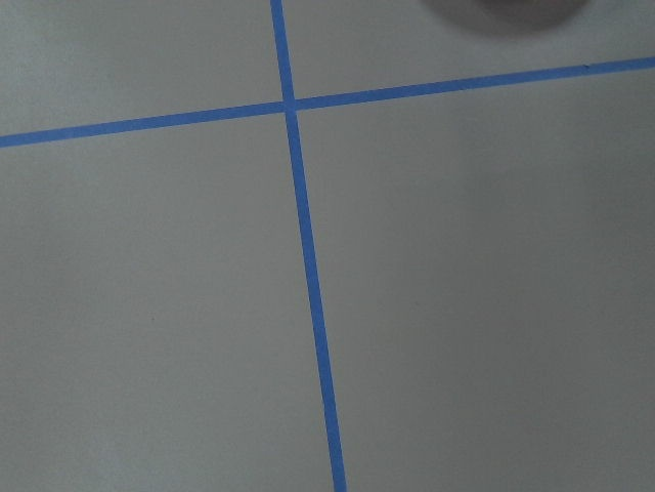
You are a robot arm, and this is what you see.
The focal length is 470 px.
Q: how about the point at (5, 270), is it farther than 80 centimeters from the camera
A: No.
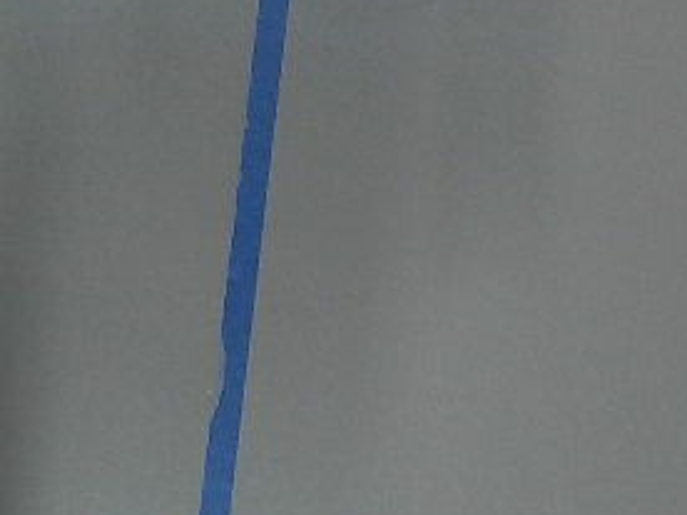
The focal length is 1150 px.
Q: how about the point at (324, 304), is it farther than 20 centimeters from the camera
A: Yes.
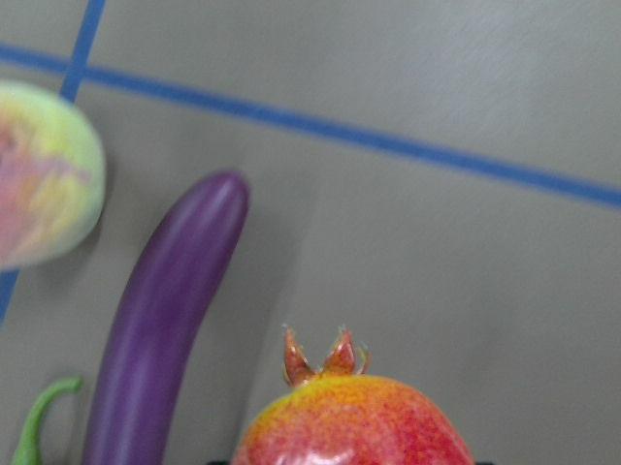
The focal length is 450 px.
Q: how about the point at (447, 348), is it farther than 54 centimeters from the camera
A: No.
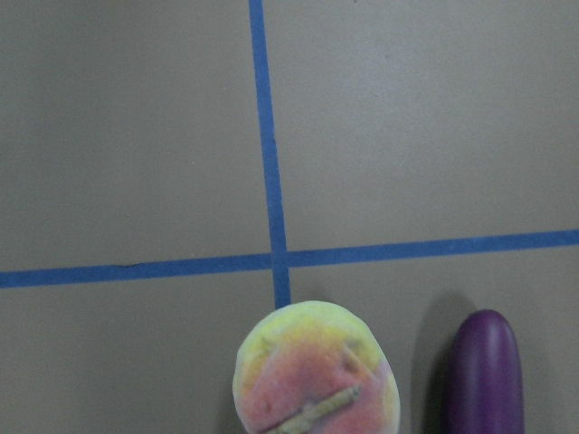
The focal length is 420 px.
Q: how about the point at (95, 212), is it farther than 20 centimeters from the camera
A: Yes.
